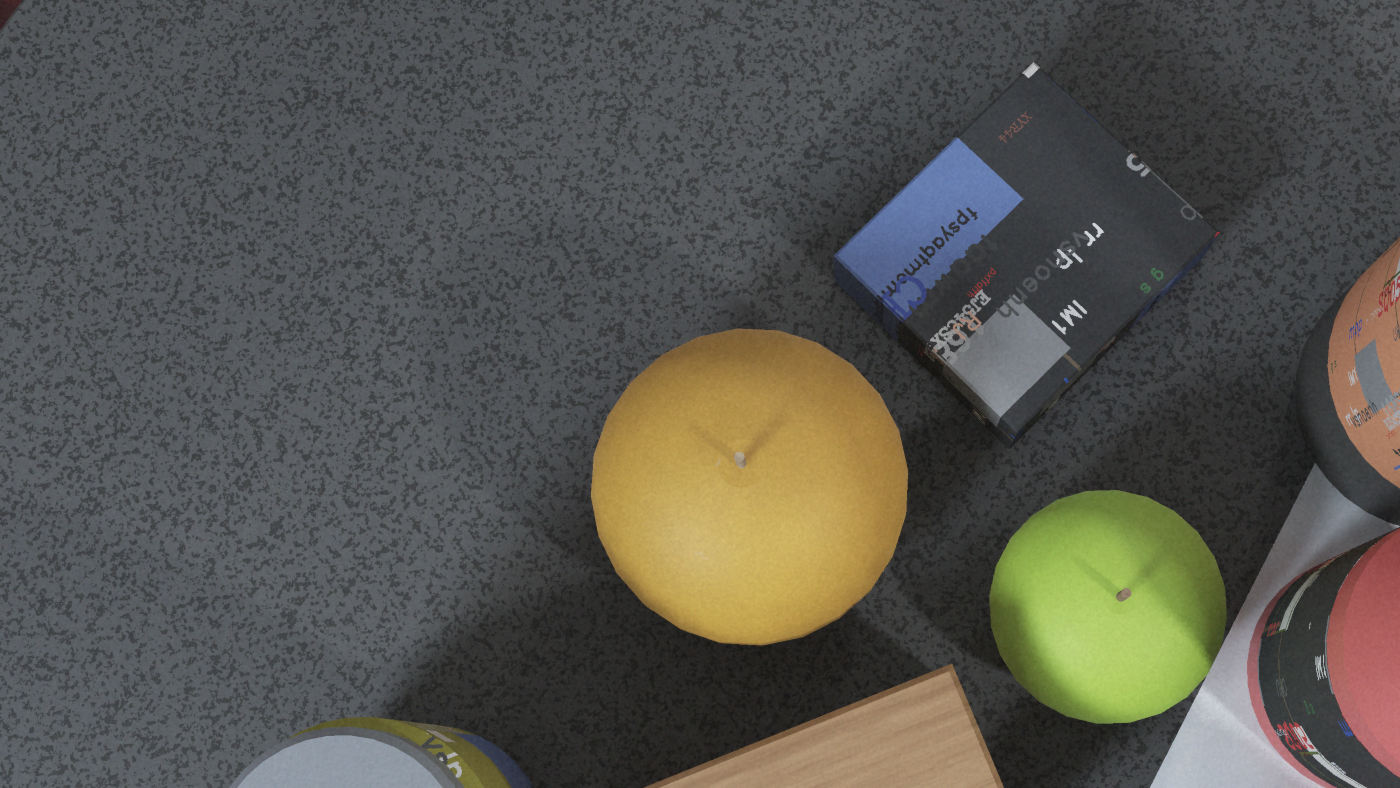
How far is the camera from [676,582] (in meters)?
0.498

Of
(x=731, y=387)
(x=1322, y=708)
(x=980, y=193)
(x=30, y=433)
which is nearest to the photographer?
(x=1322, y=708)

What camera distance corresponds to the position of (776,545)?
489mm

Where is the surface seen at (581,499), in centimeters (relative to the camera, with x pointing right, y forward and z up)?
(-3.4, 56.9, -3.0)

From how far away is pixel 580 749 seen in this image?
55.6cm

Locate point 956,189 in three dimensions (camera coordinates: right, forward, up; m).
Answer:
(0.071, 0.548, 0.057)

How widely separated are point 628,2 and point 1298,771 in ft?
0.967

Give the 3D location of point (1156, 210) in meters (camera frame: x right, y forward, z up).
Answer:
(0.126, 0.543, 0.051)

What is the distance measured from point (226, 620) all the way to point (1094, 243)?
0.269 m

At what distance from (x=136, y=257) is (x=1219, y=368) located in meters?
0.321

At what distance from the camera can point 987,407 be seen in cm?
54.0

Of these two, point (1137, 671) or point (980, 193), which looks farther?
point (980, 193)

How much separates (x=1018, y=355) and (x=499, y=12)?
192mm

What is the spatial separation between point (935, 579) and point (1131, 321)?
9.0 cm

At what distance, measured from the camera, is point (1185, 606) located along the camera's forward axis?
49.8 cm

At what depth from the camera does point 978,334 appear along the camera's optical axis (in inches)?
21.25

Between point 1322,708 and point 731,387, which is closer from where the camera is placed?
point 1322,708

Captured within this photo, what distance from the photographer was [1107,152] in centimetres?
54.7

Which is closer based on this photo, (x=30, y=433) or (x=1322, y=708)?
(x=1322, y=708)

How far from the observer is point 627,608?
1.844 ft

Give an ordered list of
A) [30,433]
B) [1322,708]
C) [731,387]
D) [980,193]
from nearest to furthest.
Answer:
[1322,708] < [731,387] < [980,193] < [30,433]

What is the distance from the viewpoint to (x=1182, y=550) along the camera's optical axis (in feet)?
1.652

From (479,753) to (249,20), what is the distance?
0.797 ft
